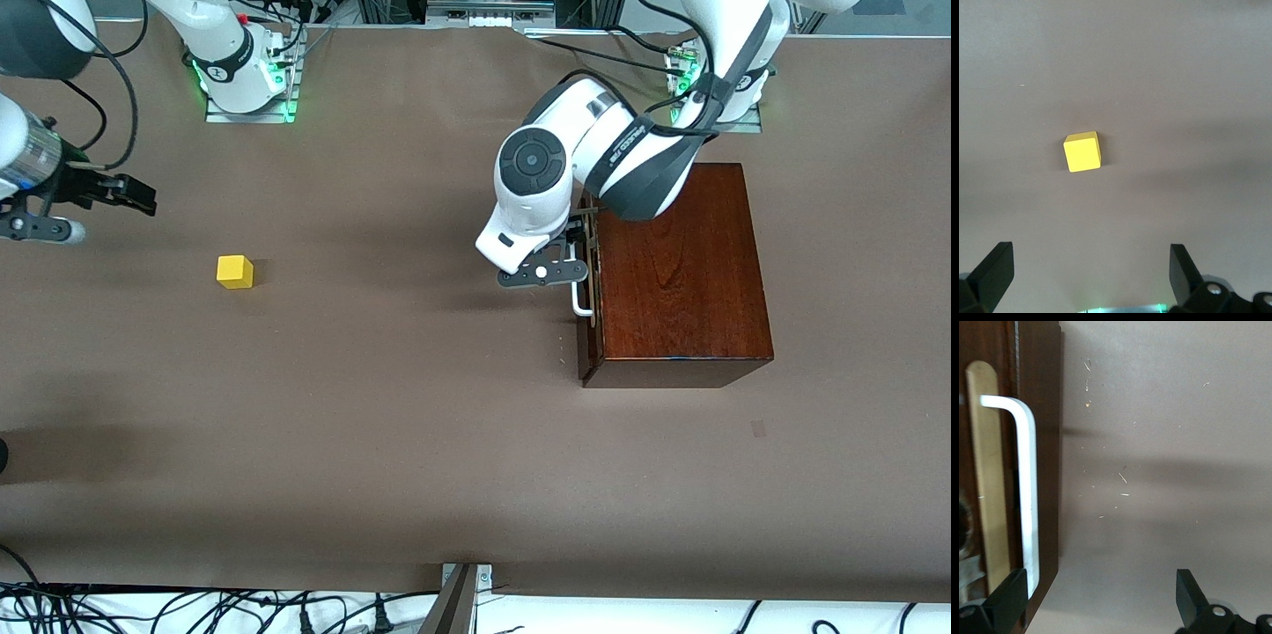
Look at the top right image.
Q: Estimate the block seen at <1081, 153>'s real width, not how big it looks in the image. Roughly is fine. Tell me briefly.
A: Maybe 54 mm.
